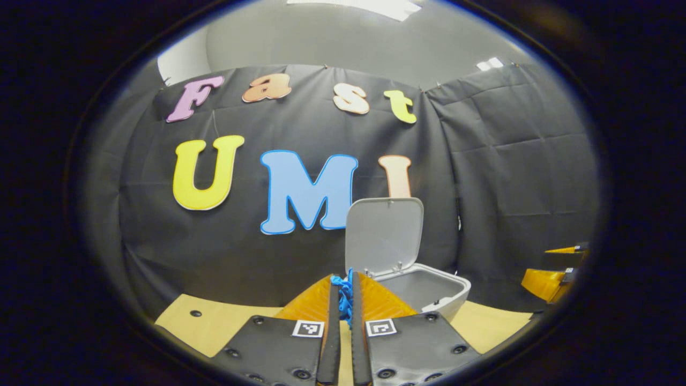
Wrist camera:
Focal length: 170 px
<question>Which is at a greater distance from the camera, pixel column 387, row 187 or pixel column 213, row 275? Answer in a sentence.</question>
<answer>Between pixel column 387, row 187 and pixel column 213, row 275, the one lying at greater depth is pixel column 387, row 187.</answer>
<question>Need depth of pixel column 355, row 183 from the camera. In cm, please. Answer in a sentence.</question>
<answer>As far as I can tell, pixel column 355, row 183 is 68.7 cm from the camera.</answer>
<question>What depth would a depth sensor at the camera report for pixel column 220, row 206, in cm? Answer in a sentence.</question>
<answer>Measured from the camera, pixel column 220, row 206 is 49.9 cm away.</answer>
